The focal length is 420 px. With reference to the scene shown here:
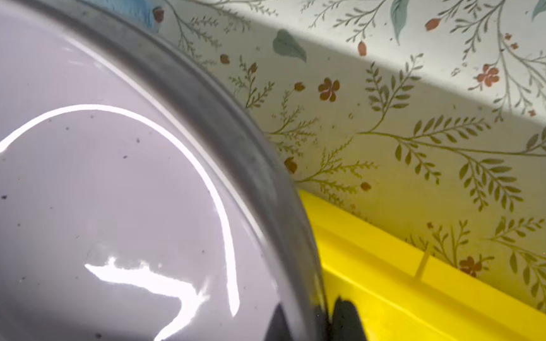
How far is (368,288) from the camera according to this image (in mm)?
201

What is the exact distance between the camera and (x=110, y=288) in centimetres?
13.7

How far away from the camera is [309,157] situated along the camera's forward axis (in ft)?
1.030

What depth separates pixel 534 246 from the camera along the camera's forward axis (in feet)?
0.827

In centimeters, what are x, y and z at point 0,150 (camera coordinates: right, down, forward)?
(-7.1, -0.6, 12.2)

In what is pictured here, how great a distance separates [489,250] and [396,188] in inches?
2.60

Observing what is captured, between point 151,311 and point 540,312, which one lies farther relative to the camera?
point 540,312

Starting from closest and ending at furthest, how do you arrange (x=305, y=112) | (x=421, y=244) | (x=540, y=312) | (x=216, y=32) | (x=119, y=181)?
(x=119, y=181), (x=540, y=312), (x=421, y=244), (x=305, y=112), (x=216, y=32)

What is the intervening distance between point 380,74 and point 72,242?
0.214m

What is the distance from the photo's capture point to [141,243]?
0.130 meters

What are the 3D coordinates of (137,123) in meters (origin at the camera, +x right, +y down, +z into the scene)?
(-0.034, -0.012, 0.113)

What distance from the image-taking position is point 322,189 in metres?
0.312

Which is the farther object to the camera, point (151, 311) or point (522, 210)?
point (522, 210)

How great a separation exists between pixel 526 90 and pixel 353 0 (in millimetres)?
127

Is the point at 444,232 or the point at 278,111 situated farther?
the point at 278,111

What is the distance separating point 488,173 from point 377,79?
0.091 m

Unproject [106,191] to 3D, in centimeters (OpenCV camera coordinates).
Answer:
(-4.5, 0.4, 12.5)

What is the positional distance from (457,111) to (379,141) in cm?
5.5

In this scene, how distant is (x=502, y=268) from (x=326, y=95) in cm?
15.4

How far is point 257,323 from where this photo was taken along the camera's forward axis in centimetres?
12.4

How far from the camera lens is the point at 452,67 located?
260 millimetres

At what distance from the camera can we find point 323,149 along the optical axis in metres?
0.308

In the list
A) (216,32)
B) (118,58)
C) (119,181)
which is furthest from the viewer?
(216,32)
